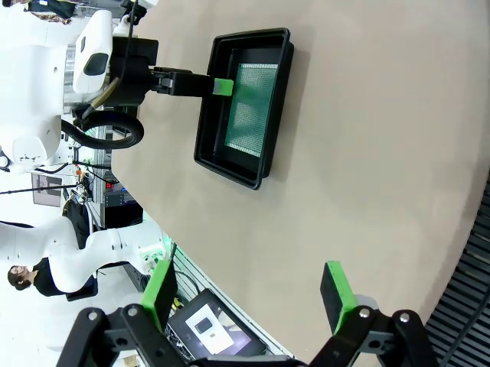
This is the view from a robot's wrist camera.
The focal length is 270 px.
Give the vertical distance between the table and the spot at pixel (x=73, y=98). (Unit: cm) 21
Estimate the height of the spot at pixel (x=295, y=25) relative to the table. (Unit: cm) 0
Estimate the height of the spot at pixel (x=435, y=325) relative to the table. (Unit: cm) 2
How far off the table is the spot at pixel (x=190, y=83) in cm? 8
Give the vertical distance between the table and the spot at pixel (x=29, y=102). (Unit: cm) 27
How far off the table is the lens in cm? 25
